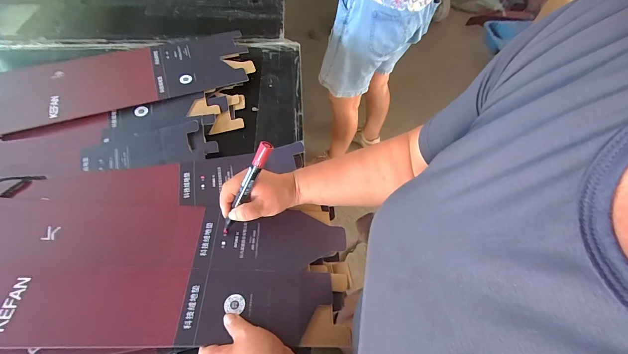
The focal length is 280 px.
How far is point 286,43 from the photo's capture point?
29.61 inches

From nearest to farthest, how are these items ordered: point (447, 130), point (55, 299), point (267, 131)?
point (447, 130) → point (55, 299) → point (267, 131)

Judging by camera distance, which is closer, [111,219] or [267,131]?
[111,219]

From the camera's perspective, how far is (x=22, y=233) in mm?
400

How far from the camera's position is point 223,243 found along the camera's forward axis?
16.82 inches

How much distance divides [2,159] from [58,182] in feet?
0.617

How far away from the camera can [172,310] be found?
1.219 ft

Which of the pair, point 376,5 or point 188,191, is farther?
point 376,5

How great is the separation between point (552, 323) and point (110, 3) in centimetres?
118.1

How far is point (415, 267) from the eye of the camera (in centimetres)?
21.5

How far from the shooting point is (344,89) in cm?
106.5

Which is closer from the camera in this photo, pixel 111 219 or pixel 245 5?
pixel 111 219

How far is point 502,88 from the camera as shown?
221 mm

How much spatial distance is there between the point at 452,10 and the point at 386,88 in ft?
5.524

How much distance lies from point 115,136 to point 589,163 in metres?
0.697

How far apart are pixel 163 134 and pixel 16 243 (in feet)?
0.909

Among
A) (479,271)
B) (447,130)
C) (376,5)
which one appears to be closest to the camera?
(479,271)

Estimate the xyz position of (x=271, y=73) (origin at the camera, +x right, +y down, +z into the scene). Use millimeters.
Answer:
(-103, -254, 695)

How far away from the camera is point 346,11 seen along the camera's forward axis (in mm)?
875

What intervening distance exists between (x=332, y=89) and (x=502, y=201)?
94.6 centimetres

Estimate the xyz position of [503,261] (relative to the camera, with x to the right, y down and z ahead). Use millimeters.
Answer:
(110, 49, 164)

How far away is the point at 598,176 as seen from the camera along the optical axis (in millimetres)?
144

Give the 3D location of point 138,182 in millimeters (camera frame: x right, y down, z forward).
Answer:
(-295, 9, 473)
